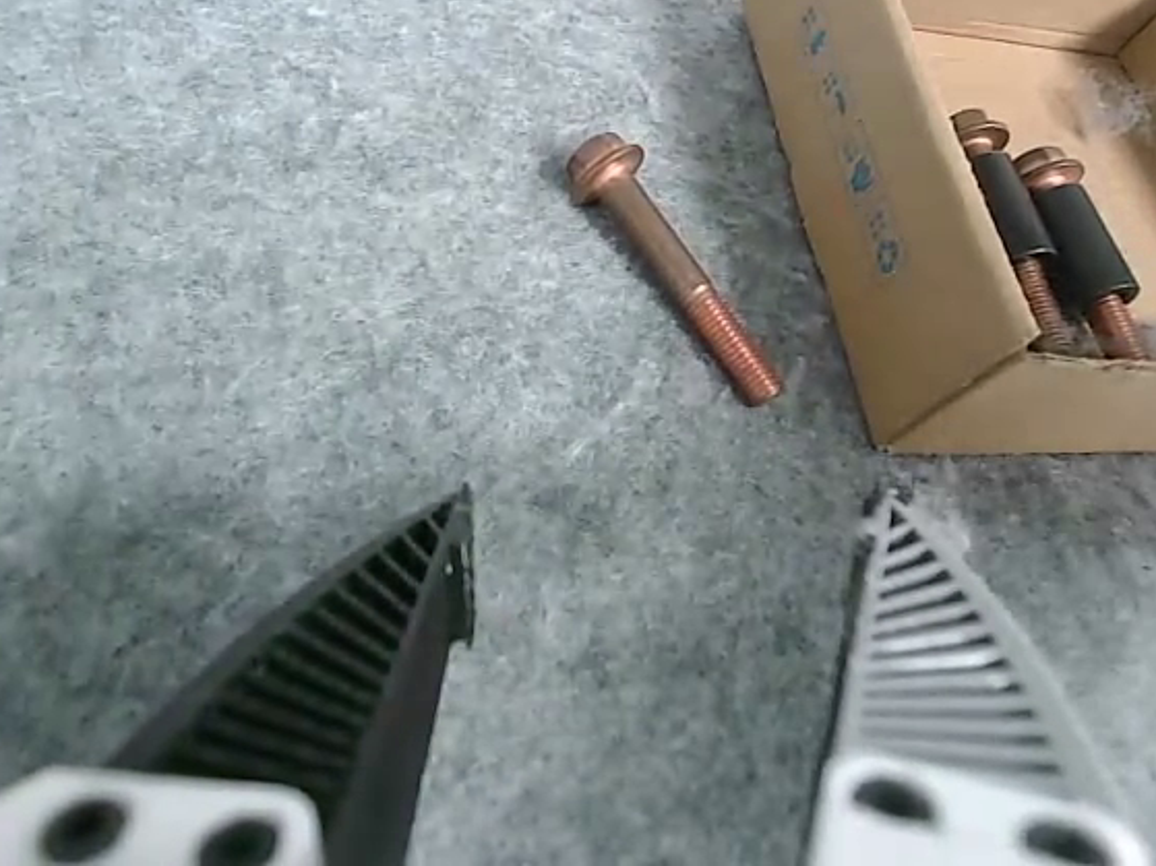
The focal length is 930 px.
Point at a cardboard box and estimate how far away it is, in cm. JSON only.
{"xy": [861, 184], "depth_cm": 23.3}
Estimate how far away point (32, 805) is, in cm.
7.3
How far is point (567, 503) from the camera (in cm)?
19.7
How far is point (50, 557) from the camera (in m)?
0.17
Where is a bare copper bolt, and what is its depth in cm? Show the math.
Location: (673, 267)
Opposite edges: (587, 140), (743, 400)
Size in pixels = sqrt((743 - 587)^2 + (400 - 140)^2) = 303 px
Real size: about 7.6 cm
Distance = focal length * real size / size in pixels = 930 * 7.6 / 303 = 23.3 cm
